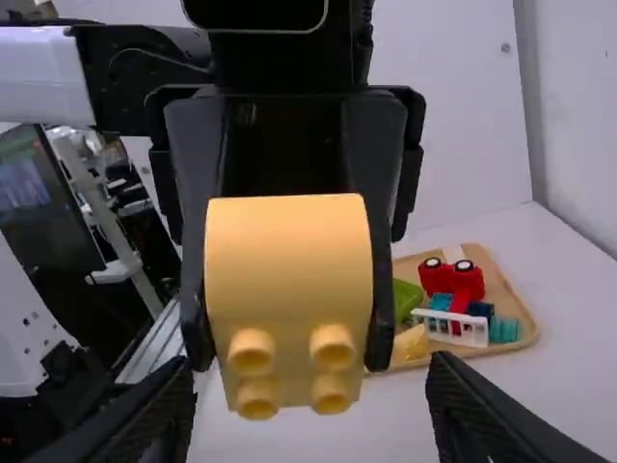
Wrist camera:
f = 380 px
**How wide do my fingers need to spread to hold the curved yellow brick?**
I'd say 32 mm.

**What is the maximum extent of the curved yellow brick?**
Maybe 47 mm.

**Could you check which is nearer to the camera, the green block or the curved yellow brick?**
The curved yellow brick is in front.

